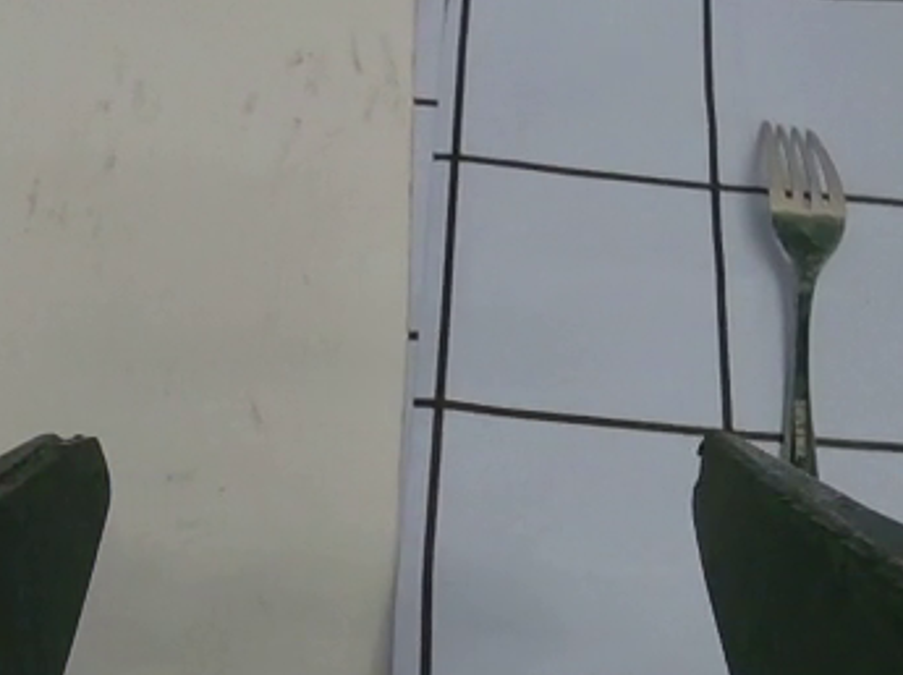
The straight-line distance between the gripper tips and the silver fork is 21.8 cm.
